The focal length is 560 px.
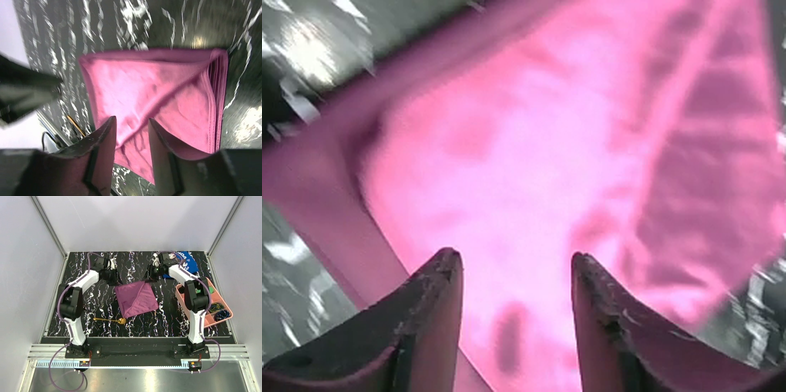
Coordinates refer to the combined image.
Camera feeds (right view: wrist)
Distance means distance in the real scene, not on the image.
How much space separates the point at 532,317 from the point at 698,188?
4.67 inches

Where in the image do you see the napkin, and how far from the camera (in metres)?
(597, 131), 0.251 metres

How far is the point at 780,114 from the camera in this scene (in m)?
0.330

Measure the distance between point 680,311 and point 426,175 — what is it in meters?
0.199

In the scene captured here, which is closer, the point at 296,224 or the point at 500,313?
the point at 296,224

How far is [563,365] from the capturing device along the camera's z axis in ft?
0.910

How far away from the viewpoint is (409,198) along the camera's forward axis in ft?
0.690

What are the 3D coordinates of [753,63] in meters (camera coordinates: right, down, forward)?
(0.125, -0.072, 0.299)

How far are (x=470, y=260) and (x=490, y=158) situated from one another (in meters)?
0.045

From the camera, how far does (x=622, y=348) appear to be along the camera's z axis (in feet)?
0.277

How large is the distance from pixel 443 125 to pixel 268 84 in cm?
6.2

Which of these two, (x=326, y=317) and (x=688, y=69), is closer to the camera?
(x=326, y=317)

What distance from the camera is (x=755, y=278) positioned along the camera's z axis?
37.6 centimetres

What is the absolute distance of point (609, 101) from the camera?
9.85 inches

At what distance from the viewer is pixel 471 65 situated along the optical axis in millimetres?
210

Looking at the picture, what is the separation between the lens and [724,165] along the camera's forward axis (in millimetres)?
316

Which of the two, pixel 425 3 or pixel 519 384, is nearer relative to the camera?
pixel 425 3

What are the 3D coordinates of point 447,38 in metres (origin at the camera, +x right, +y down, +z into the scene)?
(-0.028, -0.057, 0.201)
